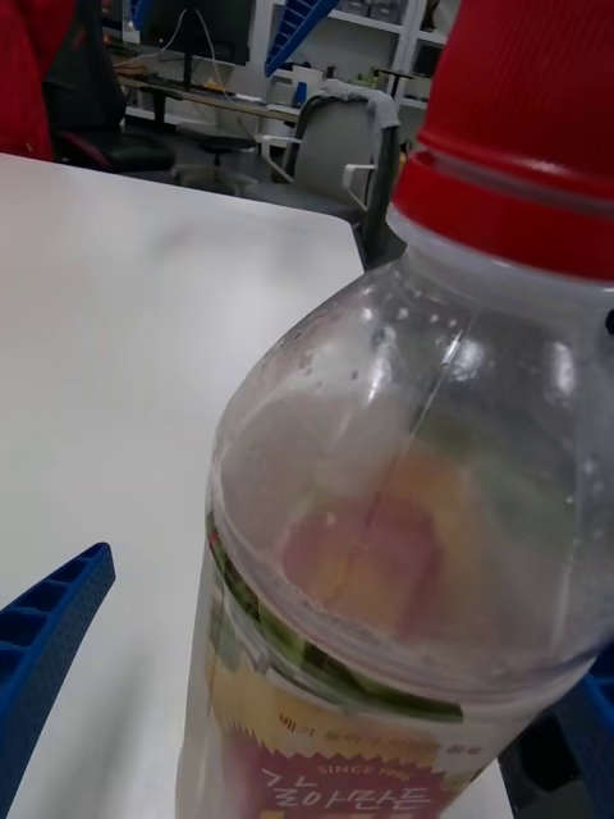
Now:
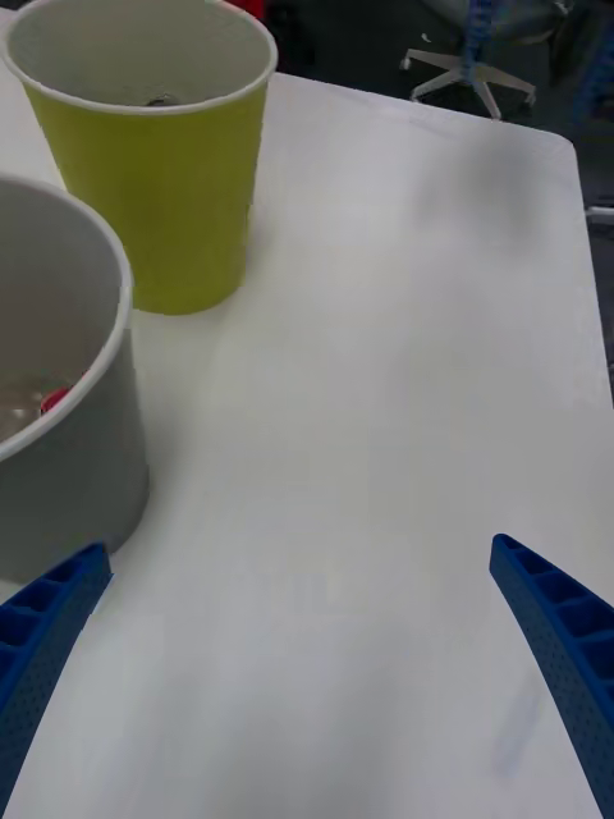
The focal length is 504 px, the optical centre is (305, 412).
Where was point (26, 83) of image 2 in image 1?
out of view
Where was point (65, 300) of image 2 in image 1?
out of view
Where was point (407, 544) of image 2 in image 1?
out of view
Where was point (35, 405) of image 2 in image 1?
out of view
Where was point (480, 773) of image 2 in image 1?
out of view
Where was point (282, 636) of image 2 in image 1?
out of view
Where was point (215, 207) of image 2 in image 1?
out of view
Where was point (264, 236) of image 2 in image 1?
out of view
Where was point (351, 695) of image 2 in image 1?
out of view
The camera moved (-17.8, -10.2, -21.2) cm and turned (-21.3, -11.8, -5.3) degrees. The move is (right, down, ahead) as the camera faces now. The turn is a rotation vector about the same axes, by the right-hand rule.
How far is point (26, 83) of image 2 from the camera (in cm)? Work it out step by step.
Same point in image 1: out of view, so can't triangulate
Estimated depth ≈ 35.4 cm
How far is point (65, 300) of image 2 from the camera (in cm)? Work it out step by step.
Same point in image 1: out of view, so can't triangulate
Estimated depth ≈ 34.8 cm
